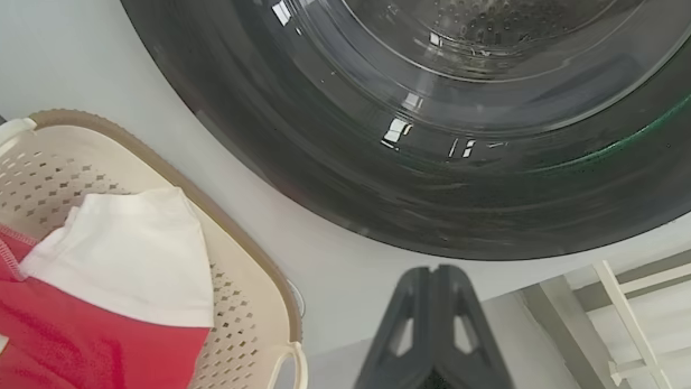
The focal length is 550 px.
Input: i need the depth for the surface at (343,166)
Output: 18.5 inches
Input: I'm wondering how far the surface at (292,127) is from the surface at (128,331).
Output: 8.6 inches
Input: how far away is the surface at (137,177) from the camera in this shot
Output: 20.1 inches
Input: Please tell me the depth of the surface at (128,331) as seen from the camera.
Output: 18.7 inches
